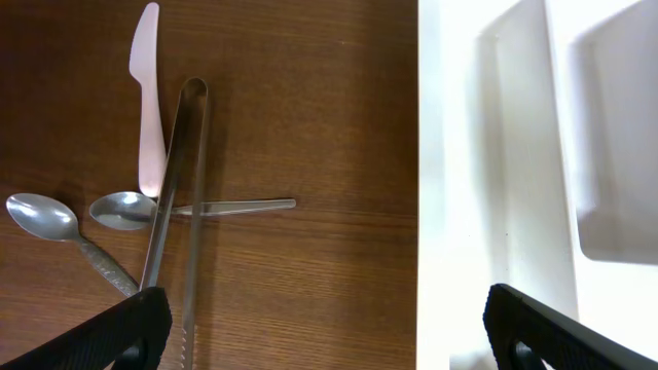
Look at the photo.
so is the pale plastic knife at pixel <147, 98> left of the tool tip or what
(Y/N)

Y

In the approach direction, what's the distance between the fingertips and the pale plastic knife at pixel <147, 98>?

~198 millimetres

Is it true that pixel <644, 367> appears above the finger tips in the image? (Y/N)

N

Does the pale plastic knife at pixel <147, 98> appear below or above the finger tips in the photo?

above

